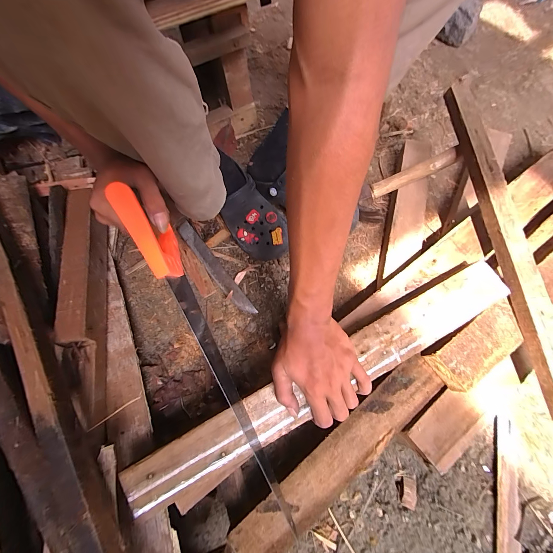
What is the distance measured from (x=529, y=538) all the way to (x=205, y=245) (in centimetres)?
69.7

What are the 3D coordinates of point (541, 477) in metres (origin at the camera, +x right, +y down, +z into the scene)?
(0.399, 0.302, 0.390)

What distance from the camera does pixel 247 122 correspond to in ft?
1.978

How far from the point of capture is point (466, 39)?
2.272ft

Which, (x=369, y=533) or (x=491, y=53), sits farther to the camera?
(x=491, y=53)

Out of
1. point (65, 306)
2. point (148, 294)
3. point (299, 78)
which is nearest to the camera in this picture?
point (299, 78)

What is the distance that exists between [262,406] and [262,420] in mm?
16

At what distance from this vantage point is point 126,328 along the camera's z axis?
0.440 metres

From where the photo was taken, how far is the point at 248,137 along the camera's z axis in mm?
620

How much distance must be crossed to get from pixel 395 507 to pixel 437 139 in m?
0.718

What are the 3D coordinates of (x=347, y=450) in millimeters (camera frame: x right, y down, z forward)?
(96, 236, 353)

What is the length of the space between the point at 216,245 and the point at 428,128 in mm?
561

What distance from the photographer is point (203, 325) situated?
491mm

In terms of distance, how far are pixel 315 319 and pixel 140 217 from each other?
220mm

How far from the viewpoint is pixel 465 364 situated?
35.2cm

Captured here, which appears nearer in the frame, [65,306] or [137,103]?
[137,103]

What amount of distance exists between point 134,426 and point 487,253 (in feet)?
1.961

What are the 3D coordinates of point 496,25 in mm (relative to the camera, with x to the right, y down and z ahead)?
(608, -694, 718)

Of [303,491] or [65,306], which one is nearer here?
[303,491]

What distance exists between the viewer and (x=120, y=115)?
7.24 inches

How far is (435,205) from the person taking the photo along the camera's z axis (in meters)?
0.534

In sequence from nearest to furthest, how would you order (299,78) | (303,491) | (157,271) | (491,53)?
1. (299,78)
2. (157,271)
3. (303,491)
4. (491,53)

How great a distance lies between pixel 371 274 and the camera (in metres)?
0.496
